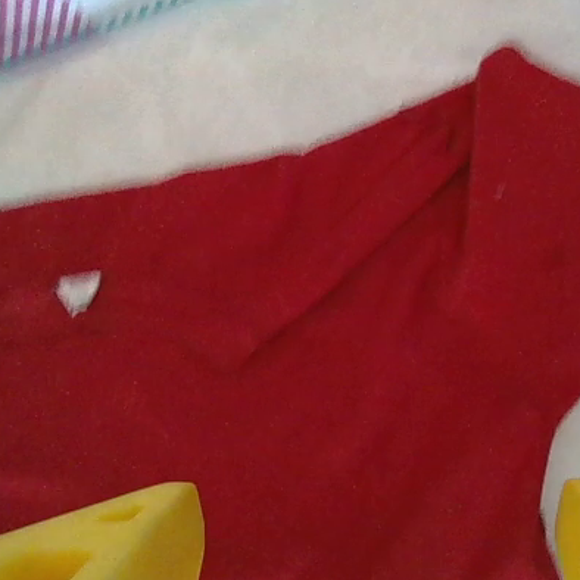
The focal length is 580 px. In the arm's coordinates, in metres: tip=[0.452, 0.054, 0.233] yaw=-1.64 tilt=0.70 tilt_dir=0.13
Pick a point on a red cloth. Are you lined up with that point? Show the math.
Red cloth: at (348, 336)
Where the gripper would land if lowered straight down: (445, 452)
Gap right in the image ≈ -0.050 m
Gap up in the image ≈ 0.062 m
Image right, in the arm's axes = (cos(yaw), sin(yaw)) = (cos(-1.64), sin(-1.64)) = (-0.069, -0.998)
Image up, in the arm's axes = (-sin(yaw), cos(yaw)) = (0.998, -0.069)
Move = gap right × image right + gap up × image up = -0.050 × (-0.069, -0.998) + 0.062 × (0.998, -0.069) = (0.065, 0.046) m
Target = tip + move = (0.452, 0.054) + (0.065, 0.046) = (0.517, 0.100) m
Length of the move = √(0.065² + 0.046²) = 0.080 m
Lined up (within 0.02 m)? 0.080 ≥ 0.02, so no
